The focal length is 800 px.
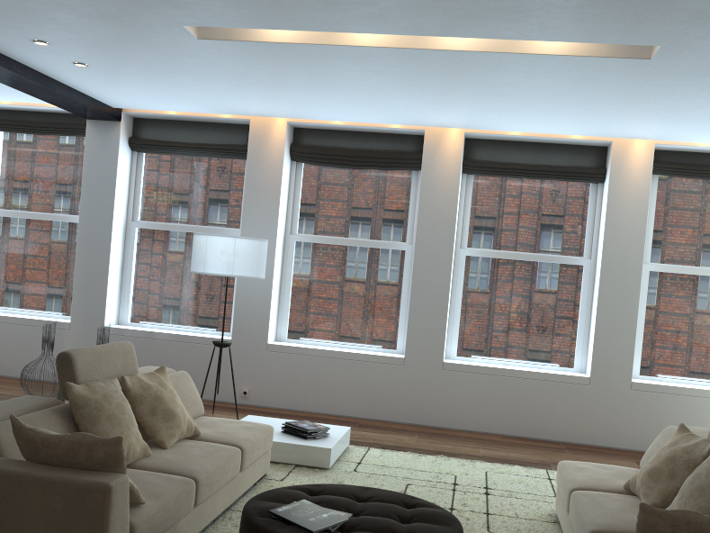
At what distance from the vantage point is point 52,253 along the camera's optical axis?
359 inches

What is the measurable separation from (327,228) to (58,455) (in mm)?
5659

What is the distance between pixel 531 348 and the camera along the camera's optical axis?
8.26 metres

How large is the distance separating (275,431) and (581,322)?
3592 mm

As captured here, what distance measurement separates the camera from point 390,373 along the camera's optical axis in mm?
8138

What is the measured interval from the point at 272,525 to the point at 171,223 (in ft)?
19.5

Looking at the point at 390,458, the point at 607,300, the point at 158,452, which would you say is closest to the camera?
the point at 158,452

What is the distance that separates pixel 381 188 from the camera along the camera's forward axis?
858cm

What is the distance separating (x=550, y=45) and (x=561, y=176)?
3.13 meters

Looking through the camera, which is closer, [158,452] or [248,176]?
[158,452]

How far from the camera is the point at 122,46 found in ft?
19.4

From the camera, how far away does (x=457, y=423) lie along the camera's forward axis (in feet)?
26.3

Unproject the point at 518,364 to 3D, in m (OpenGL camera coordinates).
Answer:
(1.70, -1.02, -8.27)

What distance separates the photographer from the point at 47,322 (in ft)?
28.7

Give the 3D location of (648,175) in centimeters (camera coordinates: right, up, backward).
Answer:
(285, 89, -780)

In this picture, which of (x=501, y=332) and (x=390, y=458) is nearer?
(x=390, y=458)

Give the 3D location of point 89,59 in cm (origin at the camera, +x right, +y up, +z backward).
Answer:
(-212, 165, -643)

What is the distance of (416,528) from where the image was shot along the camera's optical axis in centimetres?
357

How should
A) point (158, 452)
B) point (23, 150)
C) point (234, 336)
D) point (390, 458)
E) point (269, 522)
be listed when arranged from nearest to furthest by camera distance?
1. point (269, 522)
2. point (158, 452)
3. point (390, 458)
4. point (234, 336)
5. point (23, 150)

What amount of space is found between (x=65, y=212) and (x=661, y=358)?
6.69 m

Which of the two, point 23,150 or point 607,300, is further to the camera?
point 23,150

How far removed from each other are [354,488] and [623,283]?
15.1 feet

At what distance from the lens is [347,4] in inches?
180
